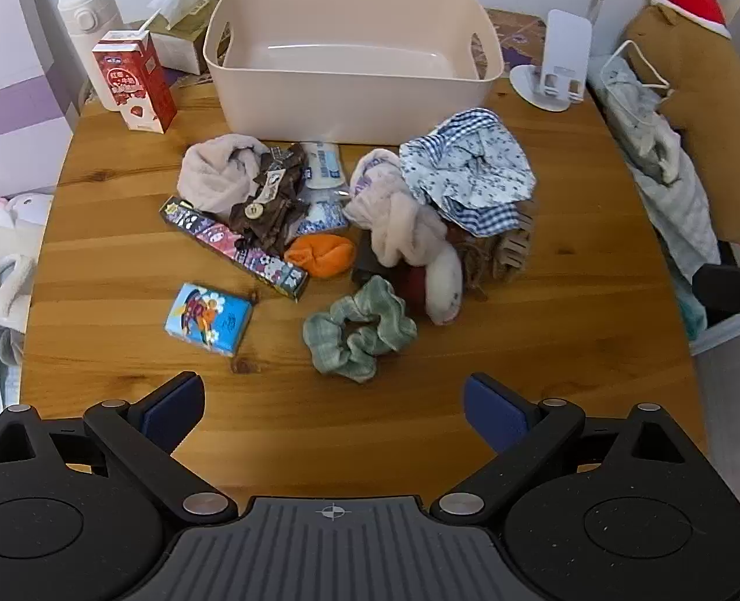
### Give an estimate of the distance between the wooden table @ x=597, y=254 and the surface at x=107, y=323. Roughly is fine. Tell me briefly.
About 51 centimetres, straight-line.

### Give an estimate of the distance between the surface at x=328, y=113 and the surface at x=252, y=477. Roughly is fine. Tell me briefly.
About 33 centimetres, straight-line.

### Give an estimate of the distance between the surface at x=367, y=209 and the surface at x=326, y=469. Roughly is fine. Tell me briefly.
About 21 centimetres, straight-line.

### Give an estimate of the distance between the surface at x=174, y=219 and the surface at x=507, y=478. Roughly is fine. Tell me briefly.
About 37 centimetres, straight-line.

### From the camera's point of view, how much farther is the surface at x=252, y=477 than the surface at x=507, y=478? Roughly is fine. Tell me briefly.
It's 25 centimetres deeper.

